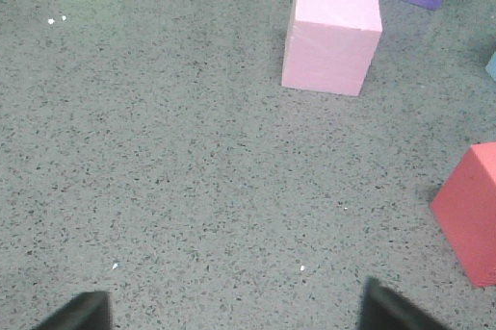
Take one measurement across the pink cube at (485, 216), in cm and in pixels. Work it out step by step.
Physical size ≈ 8.2 cm
Opposite edges: (485, 143), (485, 285)
Size in the image = 285 - 143 = 142 px
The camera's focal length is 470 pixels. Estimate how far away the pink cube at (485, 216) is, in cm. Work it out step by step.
Distance = focal length × physical size / size in the image = 470 × 8.2 / 142 = 27.1 cm
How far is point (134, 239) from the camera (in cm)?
28.7
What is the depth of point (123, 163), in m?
0.322
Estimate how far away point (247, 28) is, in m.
0.426
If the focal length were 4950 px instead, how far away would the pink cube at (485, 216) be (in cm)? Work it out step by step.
Distance = focal length × physical size / size in the image = 4950 × 8.2 / 142 = 285.8 cm
